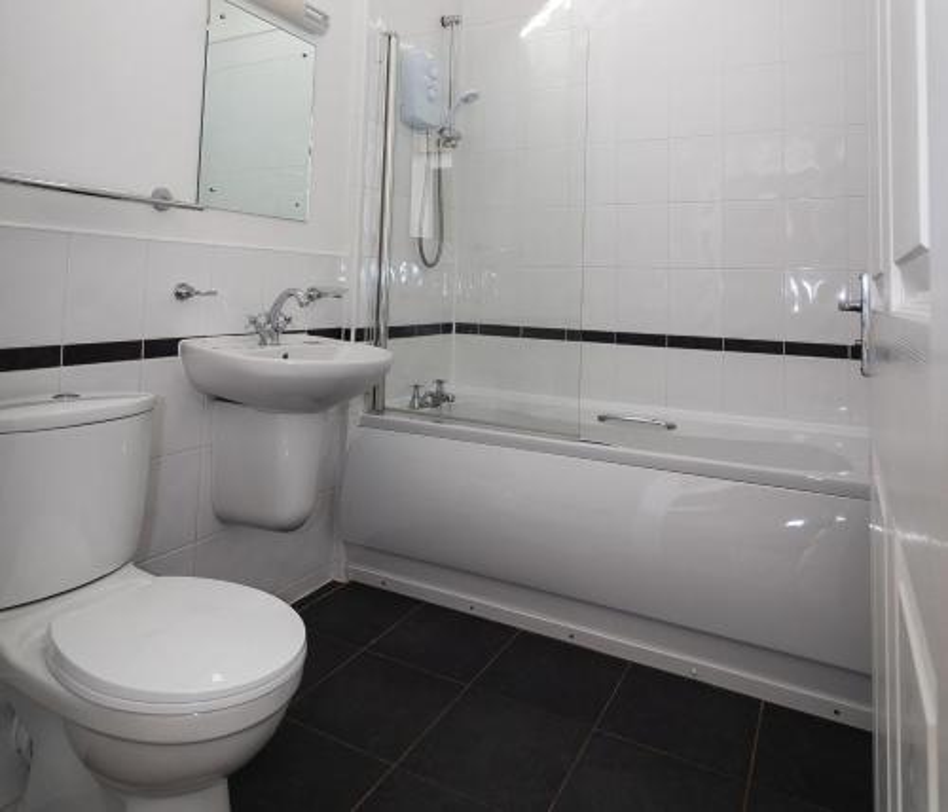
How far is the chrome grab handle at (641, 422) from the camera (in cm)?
241.0
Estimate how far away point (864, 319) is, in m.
1.019
